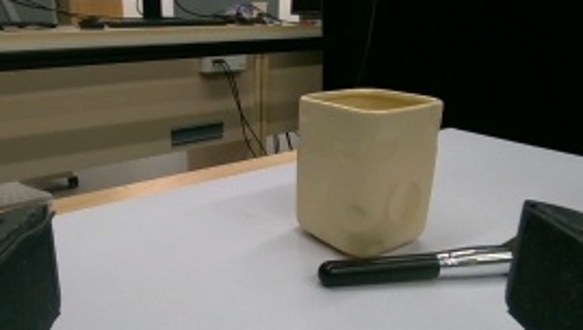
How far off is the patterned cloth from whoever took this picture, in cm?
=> Patterned cloth not found.
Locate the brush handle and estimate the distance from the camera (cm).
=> 382,270, 31.3 centimetres
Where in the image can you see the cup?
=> 365,172
